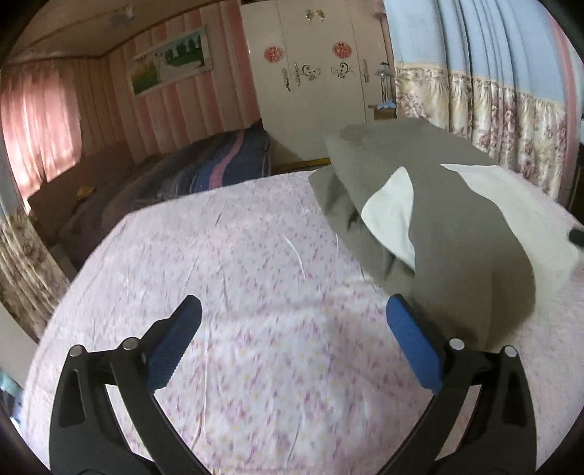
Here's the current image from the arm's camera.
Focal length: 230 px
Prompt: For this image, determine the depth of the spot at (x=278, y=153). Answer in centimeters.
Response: 249.2 centimeters

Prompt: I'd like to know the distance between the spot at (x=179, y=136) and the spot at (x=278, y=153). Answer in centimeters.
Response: 154.3 centimeters

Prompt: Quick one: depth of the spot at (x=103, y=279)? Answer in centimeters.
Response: 26.8 centimeters

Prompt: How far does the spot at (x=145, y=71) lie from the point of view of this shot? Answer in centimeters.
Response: 203.4 centimeters

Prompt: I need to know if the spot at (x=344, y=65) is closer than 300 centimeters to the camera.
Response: yes

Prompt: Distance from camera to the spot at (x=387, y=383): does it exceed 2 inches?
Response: yes

